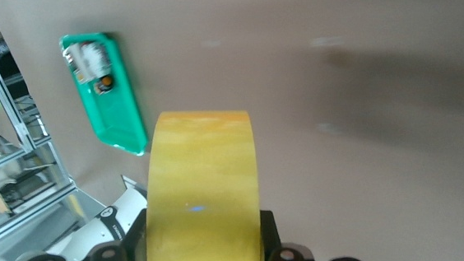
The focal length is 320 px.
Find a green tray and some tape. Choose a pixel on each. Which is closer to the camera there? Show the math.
Green tray: at (113, 114), depth ≈ 91.2 cm
Tape: at (205, 252), depth ≈ 14.1 cm
Depths: 14.1 < 91.2
Answer: tape
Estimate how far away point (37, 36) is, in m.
1.040
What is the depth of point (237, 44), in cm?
51.7
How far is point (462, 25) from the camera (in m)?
0.318
